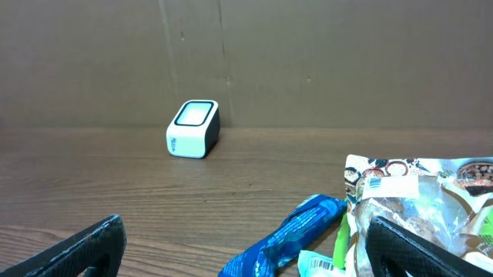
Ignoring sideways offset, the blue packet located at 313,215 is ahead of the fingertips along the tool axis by 16.1 centimeters.
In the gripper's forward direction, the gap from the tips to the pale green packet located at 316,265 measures 11.0 centimeters.
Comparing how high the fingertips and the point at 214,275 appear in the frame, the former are higher.
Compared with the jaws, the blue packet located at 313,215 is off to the right.
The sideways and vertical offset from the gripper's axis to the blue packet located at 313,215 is 8.2 centimeters right and 13.8 centimeters down.
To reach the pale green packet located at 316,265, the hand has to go right.
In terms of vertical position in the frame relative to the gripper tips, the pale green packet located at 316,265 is further down.
